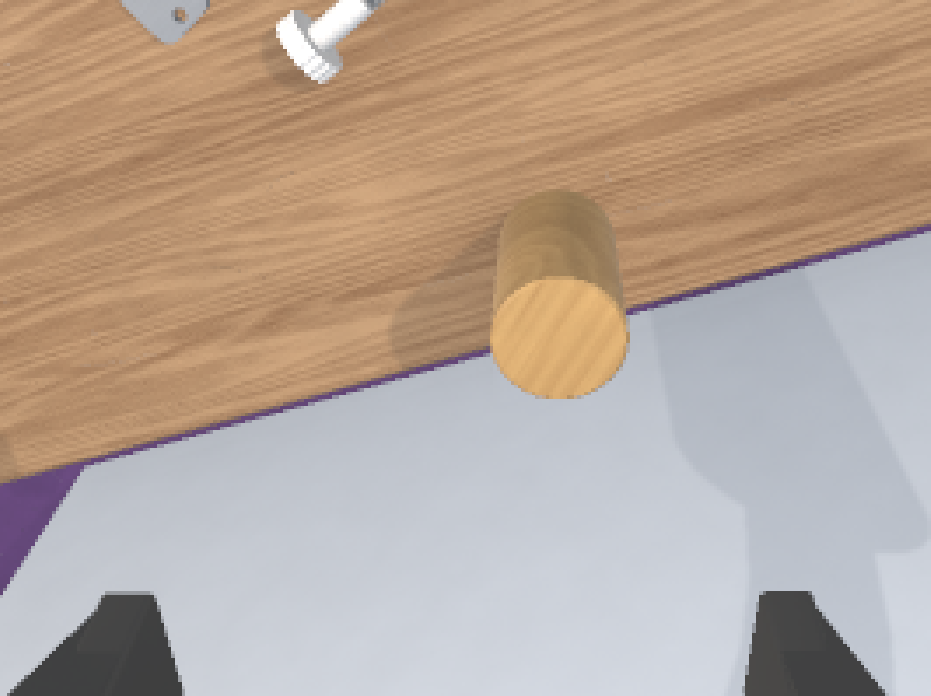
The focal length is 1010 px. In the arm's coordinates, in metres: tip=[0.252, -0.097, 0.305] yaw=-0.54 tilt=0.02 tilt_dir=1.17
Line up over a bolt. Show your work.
Bolt: at (351, 8)
Going straight down, the gripper lands at: (509, 130)
Gap right in the image ≈ -0.040 m
Gap up in the image ≈ 0.036 m
Image right, in the arm's axes = (cos(yaw), sin(yaw)) = (cos(-0.54), sin(-0.54)) = (0.858, -0.514)
Image up, in the arm's axes = (-sin(yaw), cos(yaw)) = (0.514, 0.858)
Move = gap right × image right + gap up × image up = -0.040 × (0.858, -0.514) + 0.036 × (0.514, 0.858) = (-0.016, 0.051) m
Goal = tip + move = (0.252, -0.097) + (-0.016, 0.051) = (0.236, -0.046) m
Length of the move = √((-0.016)² + 0.051²) = 0.053 m
Lined up to begin with (within 0.02 m)? 0.053 ≥ 0.02, so no
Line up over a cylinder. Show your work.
Cylinder: at (558, 299)
Going straight down, the gripper lands at: (509, 130)
Gap right in the image ≈ 0.014 m
Gap up in the image ≈ -0.024 m
Image right, in the arm's axes = (cos(yaw), sin(yaw)) = (cos(-0.54), sin(-0.54)) = (0.858, -0.514)
Image up, in the arm's axes = (-sin(yaw), cos(yaw)) = (0.514, 0.858)
Move = gap right × image right + gap up × image up = 0.014 × (0.858, -0.514) + (-0.024) × (0.514, 0.858) = (0.000, -0.028) m
Goal = tip + move = (0.252, -0.097) + (0.000, -0.028) = (0.252, -0.125) m
Length of the move = √(0.000² + (-0.028)²) = 0.028 m
Lined up to begin with (within 0.02 m)? 0.028 ≥ 0.02, so no
